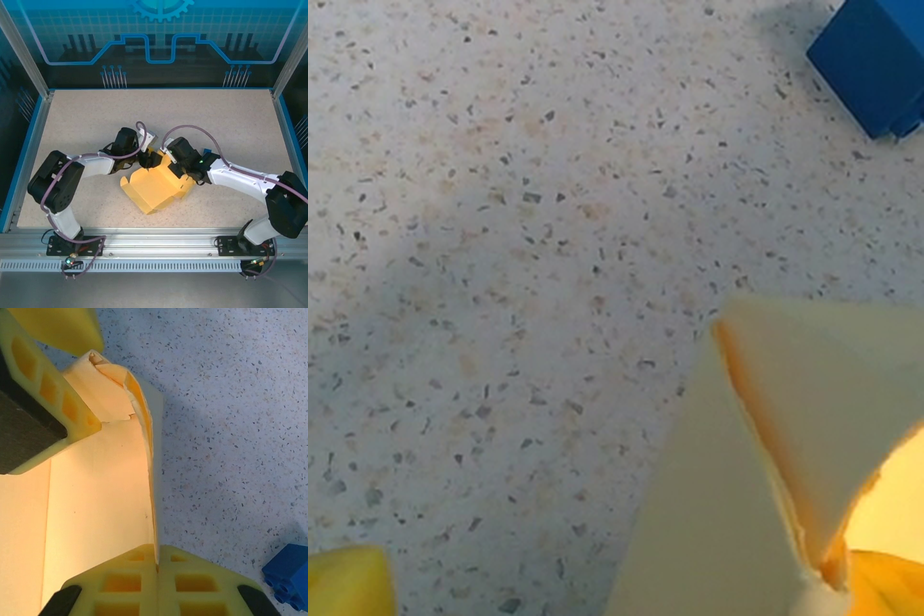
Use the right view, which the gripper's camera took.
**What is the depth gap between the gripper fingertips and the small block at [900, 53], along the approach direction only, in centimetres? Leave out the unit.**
16.9

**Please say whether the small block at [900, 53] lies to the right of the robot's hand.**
Yep

